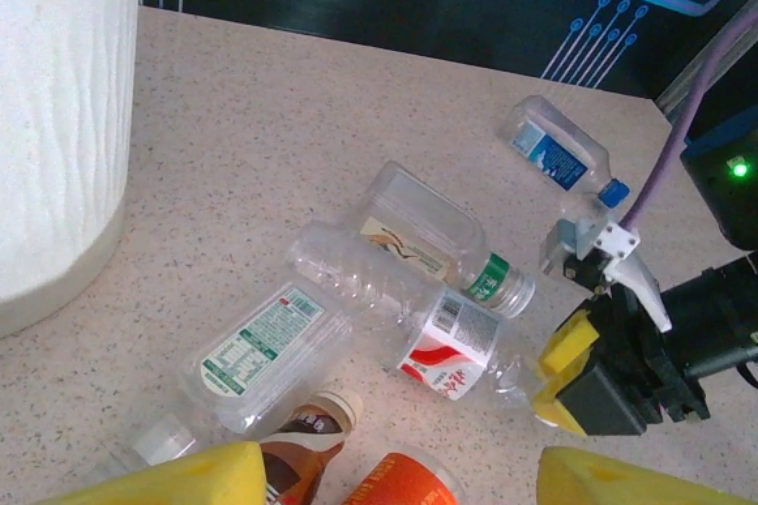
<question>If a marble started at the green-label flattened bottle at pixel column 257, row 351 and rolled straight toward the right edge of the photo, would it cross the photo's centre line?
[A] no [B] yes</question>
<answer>B</answer>
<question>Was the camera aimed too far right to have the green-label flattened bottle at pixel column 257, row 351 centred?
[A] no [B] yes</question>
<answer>B</answer>
